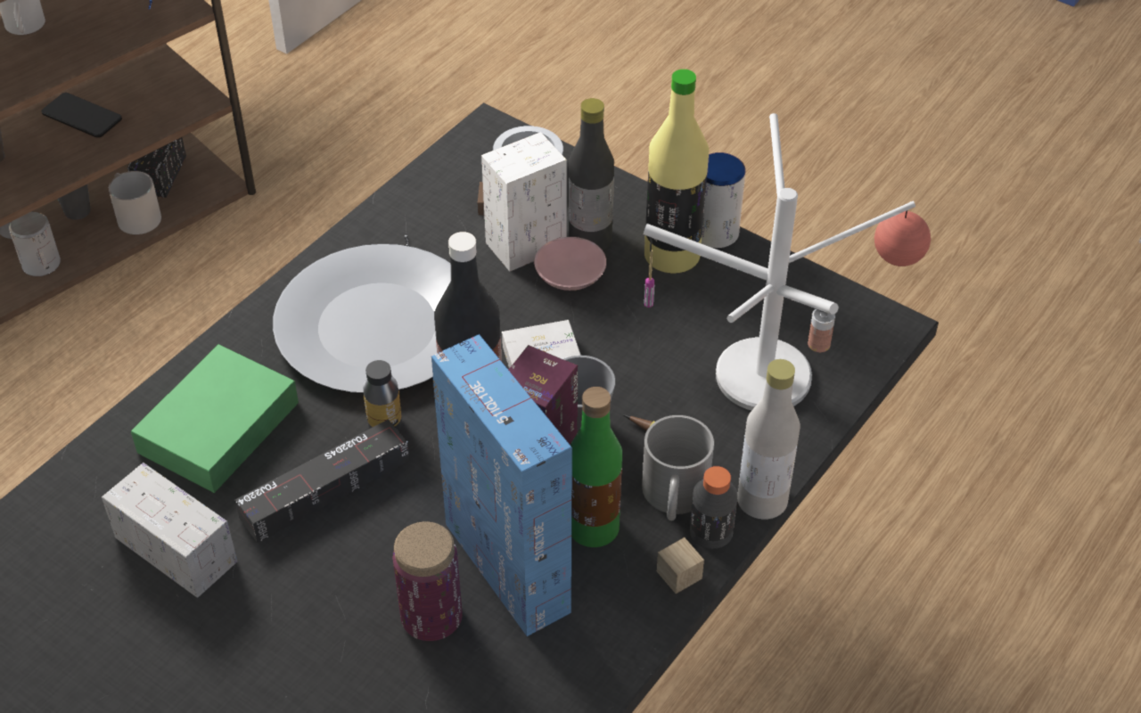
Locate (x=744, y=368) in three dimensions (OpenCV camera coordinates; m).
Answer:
(0.220, 0.015, 2.083)

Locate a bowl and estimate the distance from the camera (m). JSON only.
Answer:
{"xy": [570, 263], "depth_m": 2.224}

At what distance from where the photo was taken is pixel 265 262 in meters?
3.278

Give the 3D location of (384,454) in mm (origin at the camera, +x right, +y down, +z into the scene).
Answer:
(-221, 116, 1959)

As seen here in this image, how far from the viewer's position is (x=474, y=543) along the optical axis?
6.105 ft

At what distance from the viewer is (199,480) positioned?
196.4 cm

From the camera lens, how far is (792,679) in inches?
103.94

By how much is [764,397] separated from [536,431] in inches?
11.95

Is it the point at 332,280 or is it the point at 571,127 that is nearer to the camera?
the point at 332,280

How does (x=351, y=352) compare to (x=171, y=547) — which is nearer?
(x=171, y=547)

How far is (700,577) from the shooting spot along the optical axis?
1879 mm

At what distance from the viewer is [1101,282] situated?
3.247 meters

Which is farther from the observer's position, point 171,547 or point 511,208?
point 511,208

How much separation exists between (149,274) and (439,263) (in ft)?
4.070

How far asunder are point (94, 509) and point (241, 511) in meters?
0.185

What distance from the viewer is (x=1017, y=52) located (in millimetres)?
3743

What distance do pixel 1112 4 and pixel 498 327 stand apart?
2503 mm

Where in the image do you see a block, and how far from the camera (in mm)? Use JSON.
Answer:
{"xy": [680, 565], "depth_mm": 1852}

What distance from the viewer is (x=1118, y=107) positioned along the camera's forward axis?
361.2 cm
